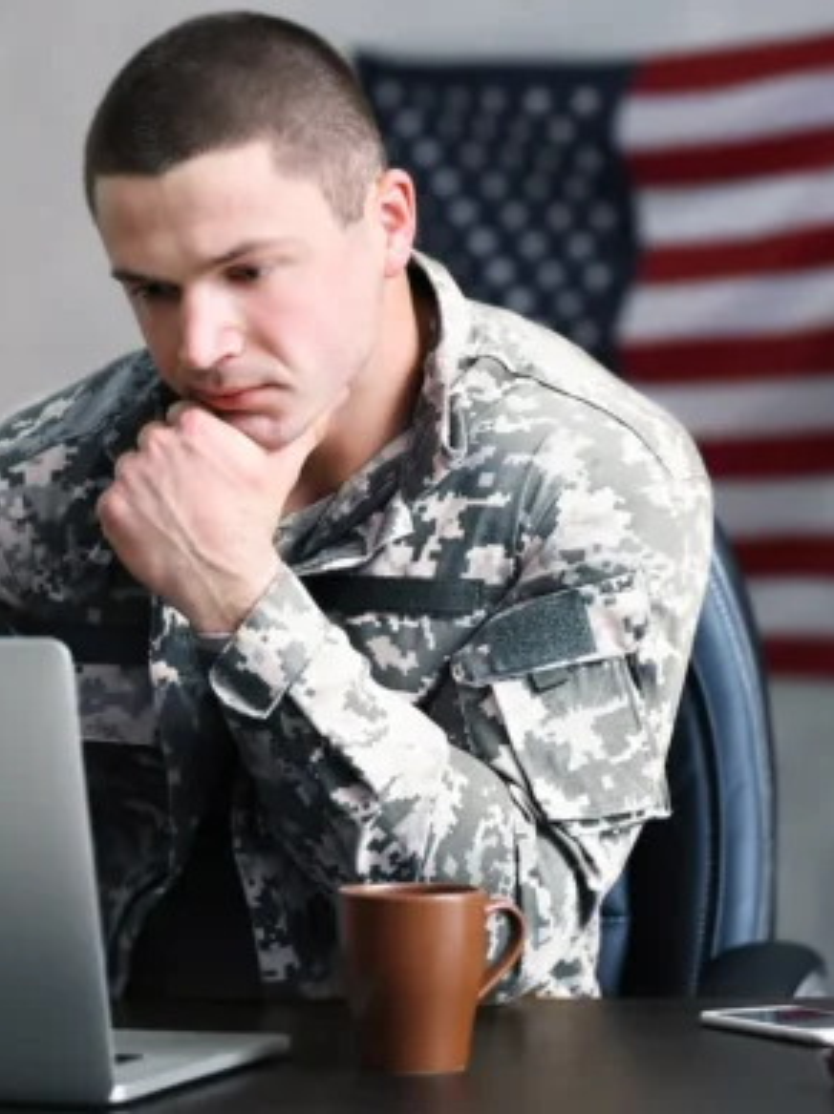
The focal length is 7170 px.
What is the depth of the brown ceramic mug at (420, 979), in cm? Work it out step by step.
Endpoints: (431, 882), (431, 1076)
Real size ≈ 10.0 cm
Size in pixels = 1076 - 882 = 194 px
Distance = focal length · real size / size in pixels = 7170 · 10.0 / 194 = 369.6 cm
